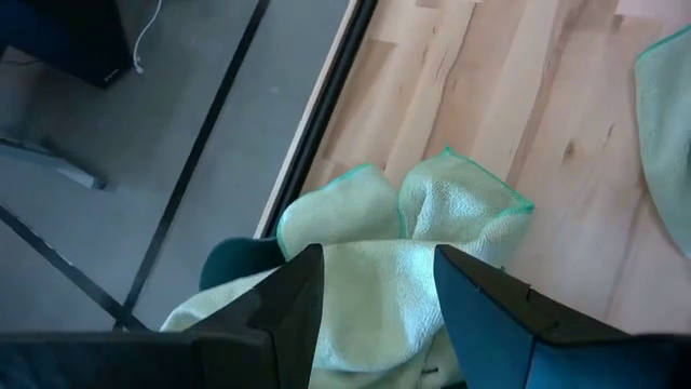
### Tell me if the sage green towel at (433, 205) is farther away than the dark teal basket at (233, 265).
nope

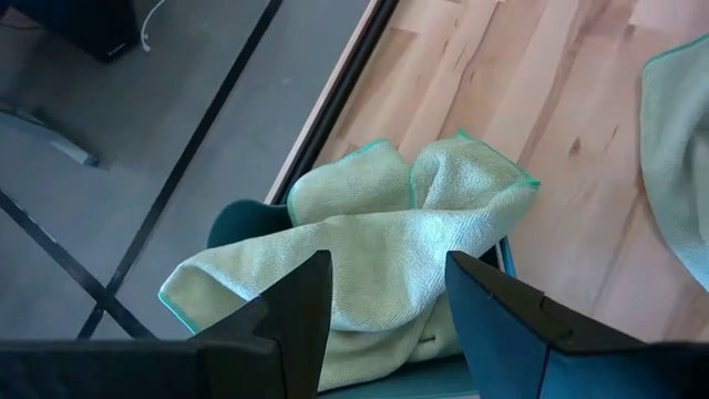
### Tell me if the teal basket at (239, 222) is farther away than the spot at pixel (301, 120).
nope

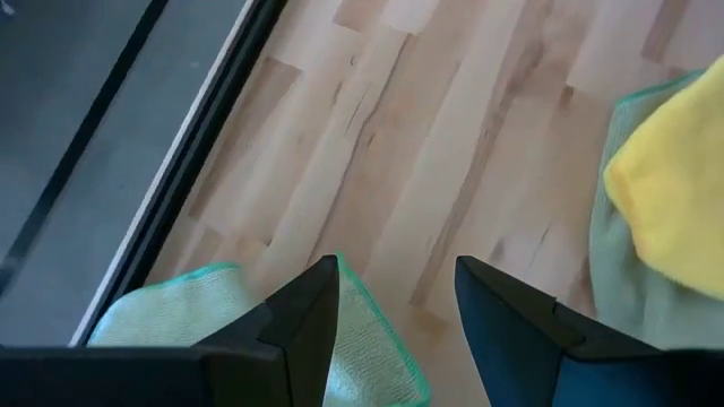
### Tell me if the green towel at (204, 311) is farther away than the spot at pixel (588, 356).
yep

